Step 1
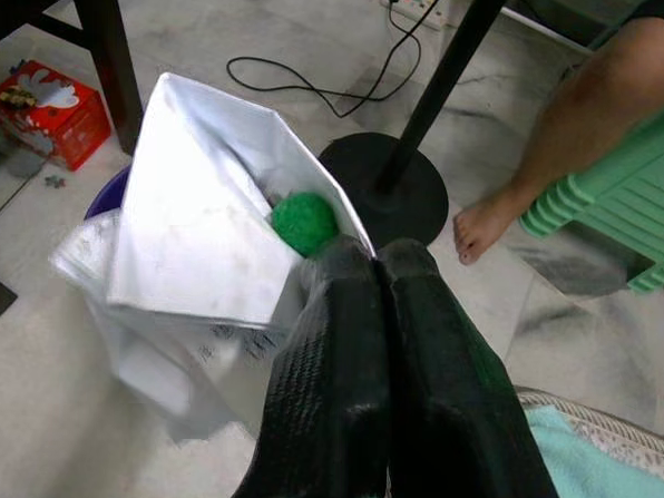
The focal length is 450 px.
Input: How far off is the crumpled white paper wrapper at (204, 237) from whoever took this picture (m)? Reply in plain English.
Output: Somewhere near 0.104 metres.
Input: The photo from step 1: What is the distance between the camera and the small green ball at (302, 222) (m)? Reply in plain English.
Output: About 0.111 metres.
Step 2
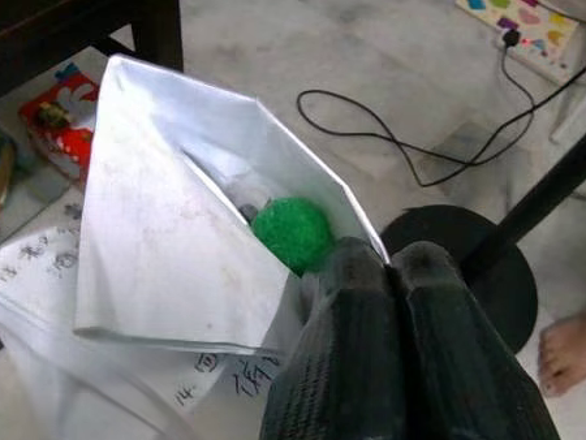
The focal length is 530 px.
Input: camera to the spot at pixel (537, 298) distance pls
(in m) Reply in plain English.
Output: 0.843 metres from the camera.
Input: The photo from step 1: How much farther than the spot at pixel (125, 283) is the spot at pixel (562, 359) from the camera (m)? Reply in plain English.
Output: The spot at pixel (562, 359) is farther by 0.795 metres.
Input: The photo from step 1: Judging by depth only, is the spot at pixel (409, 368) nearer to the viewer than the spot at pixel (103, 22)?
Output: Yep
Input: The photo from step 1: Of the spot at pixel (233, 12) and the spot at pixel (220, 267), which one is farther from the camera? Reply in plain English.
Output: The spot at pixel (233, 12) is more distant.
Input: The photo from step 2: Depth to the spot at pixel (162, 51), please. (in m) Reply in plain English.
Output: Roughly 0.617 metres from the viewpoint.
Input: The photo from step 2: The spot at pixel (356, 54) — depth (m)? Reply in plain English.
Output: Estimated at 1.074 metres.
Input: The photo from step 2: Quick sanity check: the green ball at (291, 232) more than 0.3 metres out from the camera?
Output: Nope
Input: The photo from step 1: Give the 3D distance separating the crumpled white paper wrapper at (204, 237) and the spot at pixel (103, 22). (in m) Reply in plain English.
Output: The distance is about 0.631 metres.
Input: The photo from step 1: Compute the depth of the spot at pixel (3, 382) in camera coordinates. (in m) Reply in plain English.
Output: It's 0.662 metres away.
